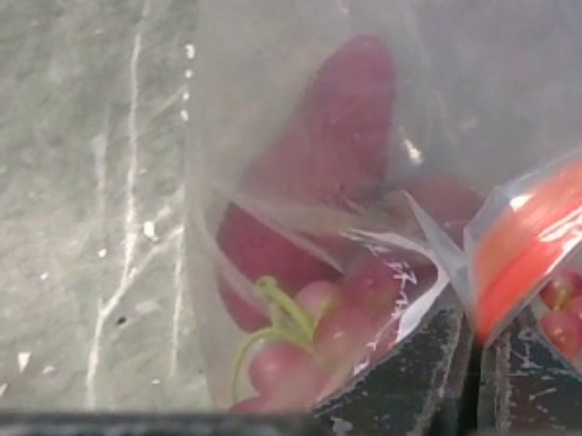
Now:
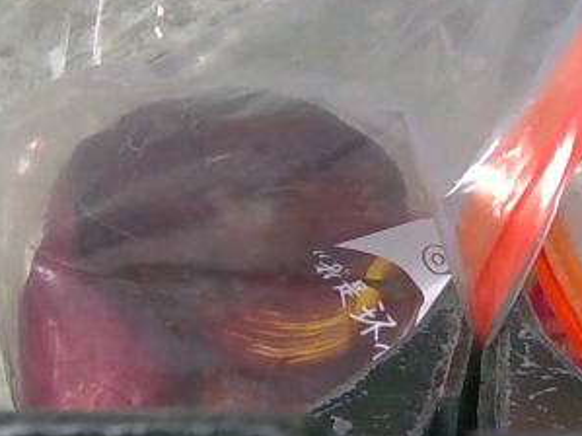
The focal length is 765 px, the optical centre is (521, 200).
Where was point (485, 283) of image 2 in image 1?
moved
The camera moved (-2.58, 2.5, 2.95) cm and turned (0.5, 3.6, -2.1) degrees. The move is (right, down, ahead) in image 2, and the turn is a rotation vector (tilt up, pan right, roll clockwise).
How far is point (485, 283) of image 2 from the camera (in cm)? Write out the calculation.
In image 1: it moved, so can't triangulate
Estimated depth ≈ 12.0 cm
